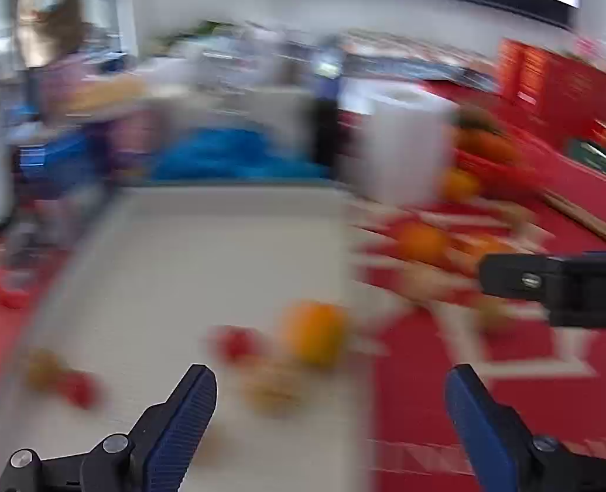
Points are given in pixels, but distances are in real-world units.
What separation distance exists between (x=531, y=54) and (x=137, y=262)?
5.285 feet

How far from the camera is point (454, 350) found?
0.20 metres

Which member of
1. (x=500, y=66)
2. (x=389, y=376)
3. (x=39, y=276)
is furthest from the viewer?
(x=500, y=66)

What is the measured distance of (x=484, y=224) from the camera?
12.10 inches

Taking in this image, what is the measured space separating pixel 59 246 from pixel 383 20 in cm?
185.8

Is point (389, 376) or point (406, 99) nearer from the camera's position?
point (389, 376)

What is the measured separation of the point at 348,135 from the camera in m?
0.33

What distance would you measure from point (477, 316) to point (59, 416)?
271 millimetres

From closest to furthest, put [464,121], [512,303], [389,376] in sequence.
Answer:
1. [389,376]
2. [512,303]
3. [464,121]

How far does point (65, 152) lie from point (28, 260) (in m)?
0.11

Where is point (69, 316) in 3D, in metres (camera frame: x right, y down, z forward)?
(-0.170, 0.046, 0.218)

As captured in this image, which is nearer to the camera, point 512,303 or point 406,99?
point 512,303

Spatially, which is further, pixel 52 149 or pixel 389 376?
pixel 52 149

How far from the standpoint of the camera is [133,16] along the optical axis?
148.8cm

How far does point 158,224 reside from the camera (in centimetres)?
31.2

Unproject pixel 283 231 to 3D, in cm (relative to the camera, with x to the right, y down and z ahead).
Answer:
(-1.6, -1.2, 29.7)

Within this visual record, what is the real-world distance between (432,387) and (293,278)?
122 mm

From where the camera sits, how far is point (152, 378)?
190 mm

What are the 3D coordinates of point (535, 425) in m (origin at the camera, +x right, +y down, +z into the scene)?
(0.131, 0.100, 0.155)

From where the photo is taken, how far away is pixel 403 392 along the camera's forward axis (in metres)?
0.18

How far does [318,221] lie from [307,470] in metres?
0.20

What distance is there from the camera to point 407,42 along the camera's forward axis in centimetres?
151.4

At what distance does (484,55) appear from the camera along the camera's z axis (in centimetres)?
155.6
